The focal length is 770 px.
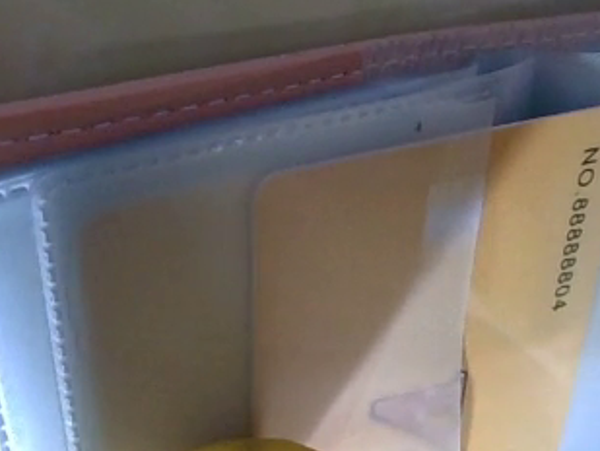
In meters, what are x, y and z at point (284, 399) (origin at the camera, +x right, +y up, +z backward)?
(-0.002, -0.021, -0.094)

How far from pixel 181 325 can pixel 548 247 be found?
5.3cm

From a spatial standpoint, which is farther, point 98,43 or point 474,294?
point 474,294

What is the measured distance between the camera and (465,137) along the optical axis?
0.09 meters

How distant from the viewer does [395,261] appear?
9.3 centimetres

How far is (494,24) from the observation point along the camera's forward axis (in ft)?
0.31

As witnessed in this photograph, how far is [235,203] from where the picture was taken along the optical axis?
0.08 meters

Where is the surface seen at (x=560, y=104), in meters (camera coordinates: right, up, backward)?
(0.034, 0.016, -0.102)

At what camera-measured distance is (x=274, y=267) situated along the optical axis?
0.276 ft

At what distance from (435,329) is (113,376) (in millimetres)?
43

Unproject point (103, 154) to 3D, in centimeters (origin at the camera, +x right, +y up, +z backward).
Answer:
(-1.8, 0.7, -6.9)

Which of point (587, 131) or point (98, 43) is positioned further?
point (587, 131)

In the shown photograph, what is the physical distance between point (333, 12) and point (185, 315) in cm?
3.7

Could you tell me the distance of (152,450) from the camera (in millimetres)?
87

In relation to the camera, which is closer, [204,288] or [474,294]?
[204,288]

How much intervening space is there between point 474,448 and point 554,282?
0.03m

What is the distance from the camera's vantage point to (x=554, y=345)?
4.63 inches

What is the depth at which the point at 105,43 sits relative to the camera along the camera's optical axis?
0.235 feet

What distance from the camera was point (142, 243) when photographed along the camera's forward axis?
0.07 meters

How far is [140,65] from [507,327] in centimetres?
6.4
